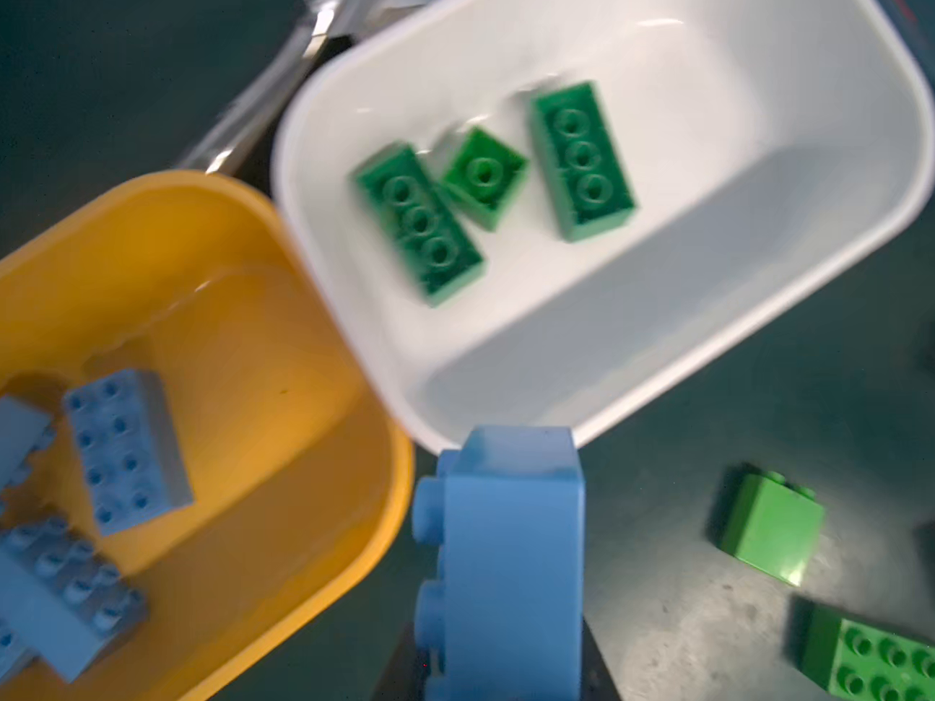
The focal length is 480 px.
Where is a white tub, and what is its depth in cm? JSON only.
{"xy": [837, 107], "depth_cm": 21.1}
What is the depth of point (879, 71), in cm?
19.4
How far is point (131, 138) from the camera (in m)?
0.251
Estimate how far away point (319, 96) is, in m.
0.184
